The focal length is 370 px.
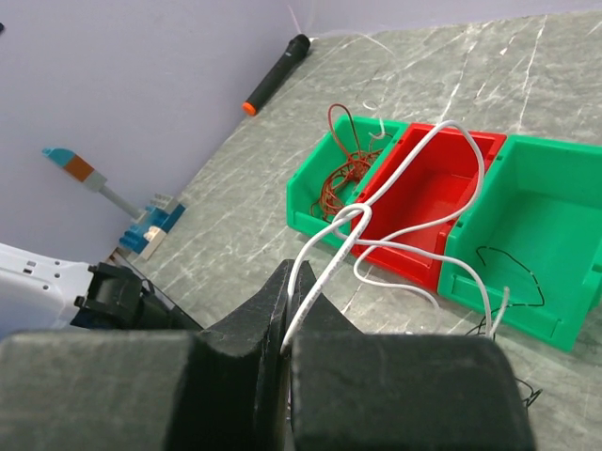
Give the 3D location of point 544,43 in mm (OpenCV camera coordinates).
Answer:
(359, -275, 558)

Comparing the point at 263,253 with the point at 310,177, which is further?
the point at 263,253

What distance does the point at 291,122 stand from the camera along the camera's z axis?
762mm

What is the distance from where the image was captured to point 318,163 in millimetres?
537

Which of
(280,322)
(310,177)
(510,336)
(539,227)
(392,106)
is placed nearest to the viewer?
(280,322)

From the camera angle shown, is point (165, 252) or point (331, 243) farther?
point (165, 252)

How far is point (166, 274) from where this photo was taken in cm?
66.0

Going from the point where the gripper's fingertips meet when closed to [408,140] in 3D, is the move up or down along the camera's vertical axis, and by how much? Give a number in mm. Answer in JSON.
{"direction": "up", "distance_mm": 123}

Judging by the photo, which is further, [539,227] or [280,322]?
[539,227]

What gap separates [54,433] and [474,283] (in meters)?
0.373

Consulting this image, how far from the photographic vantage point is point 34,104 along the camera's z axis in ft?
2.021

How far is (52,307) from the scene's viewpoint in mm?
443

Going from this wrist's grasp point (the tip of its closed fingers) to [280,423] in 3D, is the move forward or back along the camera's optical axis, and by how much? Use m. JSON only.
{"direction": "back", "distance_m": 0.071}

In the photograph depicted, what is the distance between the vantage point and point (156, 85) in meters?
0.748

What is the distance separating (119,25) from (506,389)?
2.736 ft

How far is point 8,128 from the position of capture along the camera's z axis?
601 millimetres

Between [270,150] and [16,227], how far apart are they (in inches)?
18.55

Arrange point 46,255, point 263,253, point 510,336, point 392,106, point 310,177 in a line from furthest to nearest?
point 46,255
point 392,106
point 263,253
point 310,177
point 510,336

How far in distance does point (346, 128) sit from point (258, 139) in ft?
0.954

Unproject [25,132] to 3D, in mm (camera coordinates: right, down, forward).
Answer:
(-478, -155, 617)

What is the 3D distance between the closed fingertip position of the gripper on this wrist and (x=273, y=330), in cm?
6.8

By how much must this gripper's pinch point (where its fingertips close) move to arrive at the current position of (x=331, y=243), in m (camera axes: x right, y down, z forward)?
(0.035, 0.008, 0.336)

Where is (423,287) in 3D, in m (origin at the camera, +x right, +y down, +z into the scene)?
(0.123, 0.067, 0.395)

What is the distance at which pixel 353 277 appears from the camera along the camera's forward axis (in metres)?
0.476

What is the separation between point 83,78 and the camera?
2.152ft

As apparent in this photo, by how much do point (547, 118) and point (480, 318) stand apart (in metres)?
0.290

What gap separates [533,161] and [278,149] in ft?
1.494
